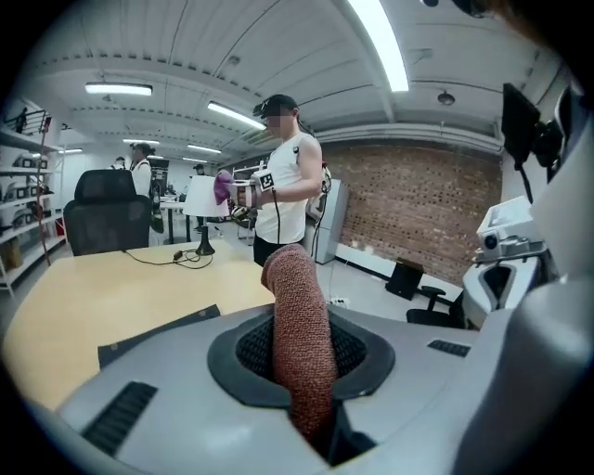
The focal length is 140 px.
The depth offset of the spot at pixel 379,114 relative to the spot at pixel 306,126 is -1.00 m.
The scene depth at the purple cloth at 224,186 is 0.51 m.
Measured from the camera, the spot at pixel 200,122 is 2.64 m away.
